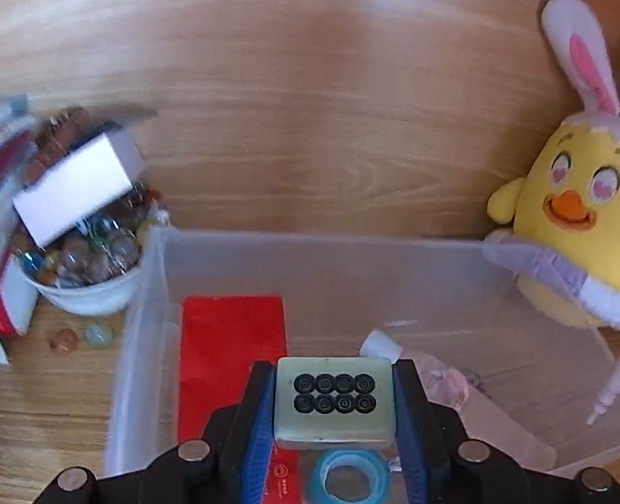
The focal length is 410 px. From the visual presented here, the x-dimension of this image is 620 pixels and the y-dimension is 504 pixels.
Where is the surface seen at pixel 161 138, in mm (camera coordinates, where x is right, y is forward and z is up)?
(-106, 272, 80)

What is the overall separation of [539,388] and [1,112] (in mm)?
404

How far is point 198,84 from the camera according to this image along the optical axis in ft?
0.837

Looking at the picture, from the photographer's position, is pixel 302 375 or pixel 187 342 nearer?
pixel 302 375

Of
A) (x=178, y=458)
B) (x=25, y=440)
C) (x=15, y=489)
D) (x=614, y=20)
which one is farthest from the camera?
(x=614, y=20)

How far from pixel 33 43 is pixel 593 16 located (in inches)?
16.01

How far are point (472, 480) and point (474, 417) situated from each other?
0.170 m

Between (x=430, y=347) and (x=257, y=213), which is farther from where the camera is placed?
(x=257, y=213)

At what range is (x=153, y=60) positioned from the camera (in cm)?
23.7

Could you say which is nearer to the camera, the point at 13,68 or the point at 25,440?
the point at 25,440

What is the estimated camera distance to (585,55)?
0.249m

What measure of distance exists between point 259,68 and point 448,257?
0.579 ft

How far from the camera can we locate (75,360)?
22.6cm

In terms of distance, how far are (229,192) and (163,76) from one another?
103 millimetres

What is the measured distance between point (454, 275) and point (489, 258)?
0.027 m

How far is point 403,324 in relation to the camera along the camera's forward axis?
28.4cm

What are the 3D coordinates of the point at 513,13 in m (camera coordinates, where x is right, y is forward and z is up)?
(0.155, 0.255, 0.189)

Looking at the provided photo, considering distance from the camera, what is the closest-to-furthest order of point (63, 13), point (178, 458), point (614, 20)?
point (178, 458) < point (63, 13) < point (614, 20)

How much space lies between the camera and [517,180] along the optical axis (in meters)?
0.354

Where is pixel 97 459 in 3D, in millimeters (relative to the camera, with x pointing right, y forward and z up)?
(-116, 180, -109)

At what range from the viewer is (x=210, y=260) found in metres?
0.228

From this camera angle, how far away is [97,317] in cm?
24.8

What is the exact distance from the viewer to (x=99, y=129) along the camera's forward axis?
0.670ft
